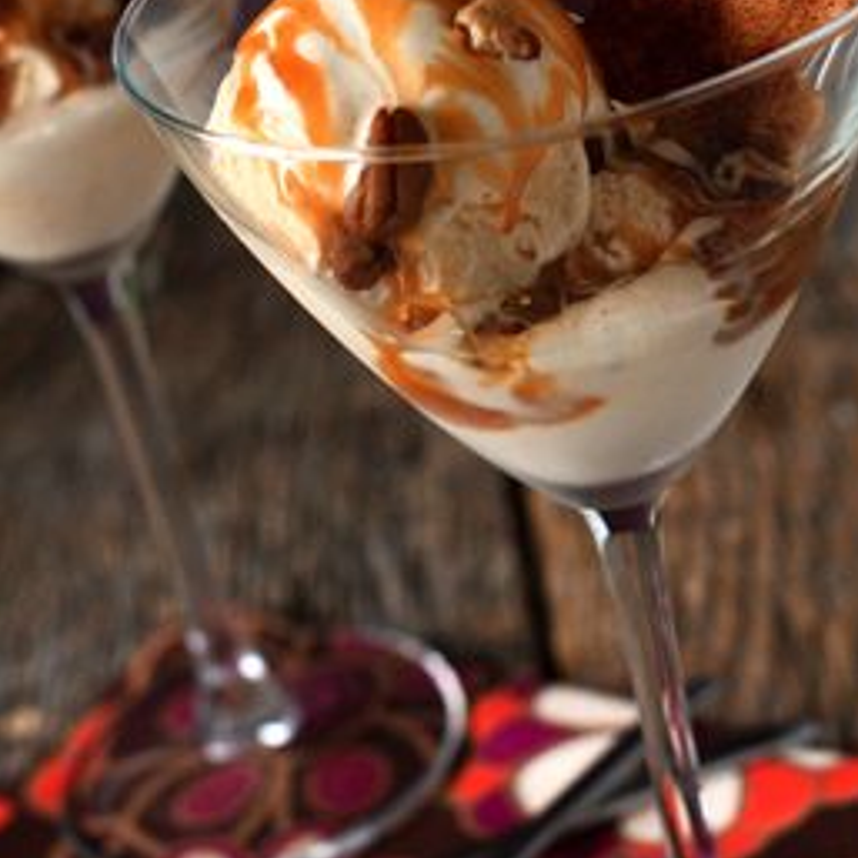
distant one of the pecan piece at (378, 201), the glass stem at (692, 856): The glass stem.
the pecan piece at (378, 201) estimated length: 22 mm.
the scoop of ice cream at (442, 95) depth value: 474 mm.
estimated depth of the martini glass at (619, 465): 519 mm.
